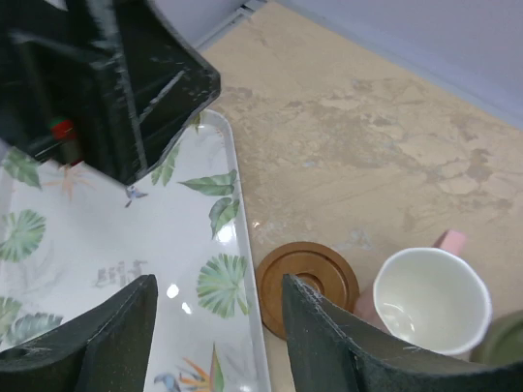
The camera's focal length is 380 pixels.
Should someone push the cup seen at (427,297) leftward, as the camera sees it, to bring it within the gripper's reach?
Answer:
yes
If the right half of the photo were blacked out, could you still see the cup seen at (427,297)?
Answer:
no
